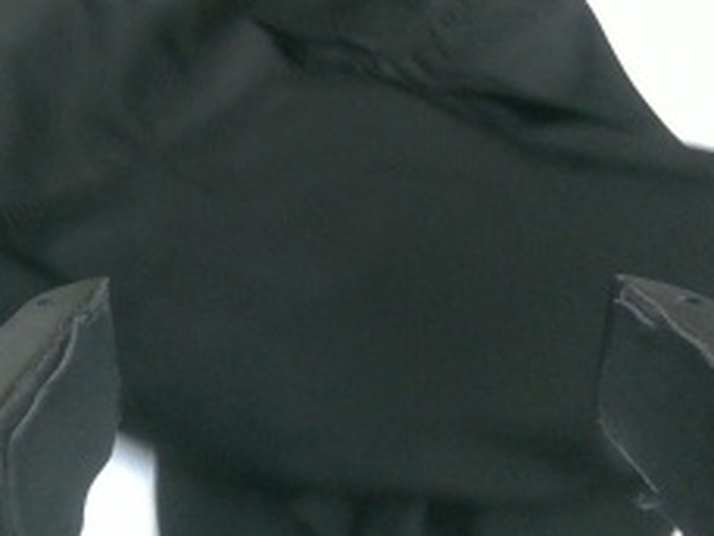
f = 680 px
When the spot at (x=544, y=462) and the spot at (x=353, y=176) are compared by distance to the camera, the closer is the spot at (x=544, y=462).
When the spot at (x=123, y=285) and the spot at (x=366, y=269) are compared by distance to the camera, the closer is the spot at (x=123, y=285).
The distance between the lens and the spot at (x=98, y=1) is 21 cm.
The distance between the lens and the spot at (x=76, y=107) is 19 cm.
